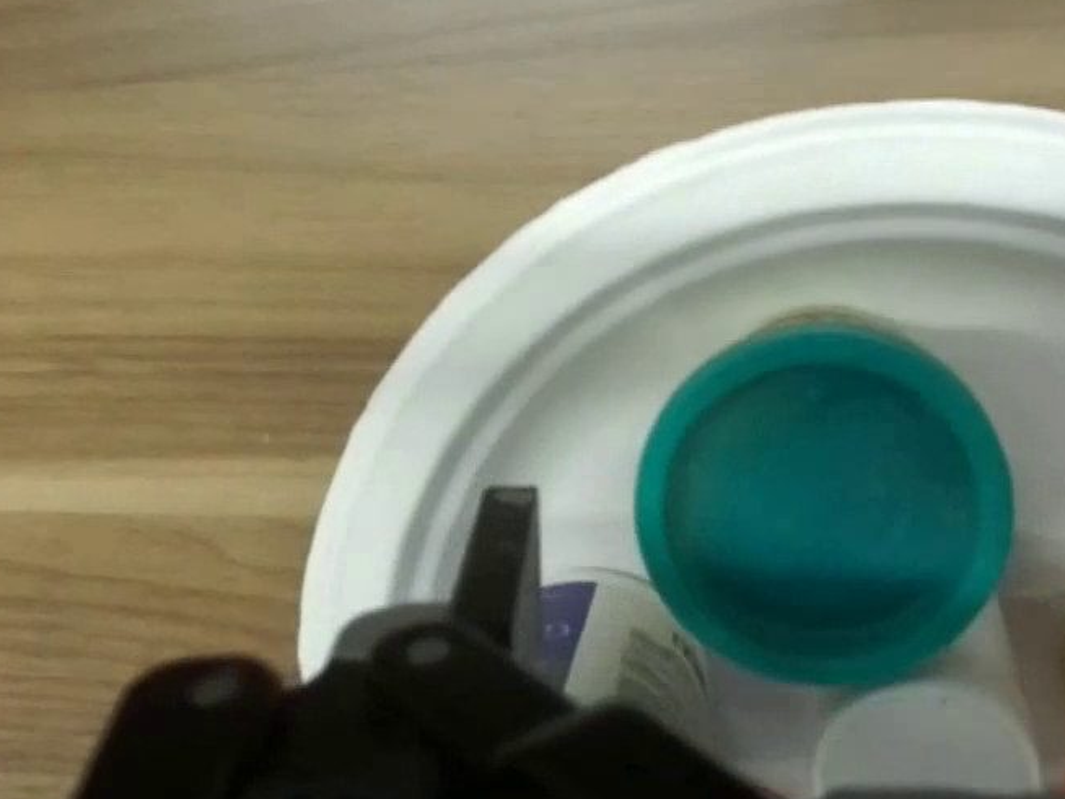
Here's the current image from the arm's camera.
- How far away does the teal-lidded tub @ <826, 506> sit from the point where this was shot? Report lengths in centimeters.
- 16.1 centimeters
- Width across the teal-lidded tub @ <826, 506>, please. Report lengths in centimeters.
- 5.0 centimeters
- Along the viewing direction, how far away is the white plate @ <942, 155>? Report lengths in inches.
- 7.1 inches
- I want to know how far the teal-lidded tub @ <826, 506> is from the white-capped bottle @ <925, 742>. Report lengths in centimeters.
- 3.6 centimeters
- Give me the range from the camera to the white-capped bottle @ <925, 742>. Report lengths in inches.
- 6.4 inches
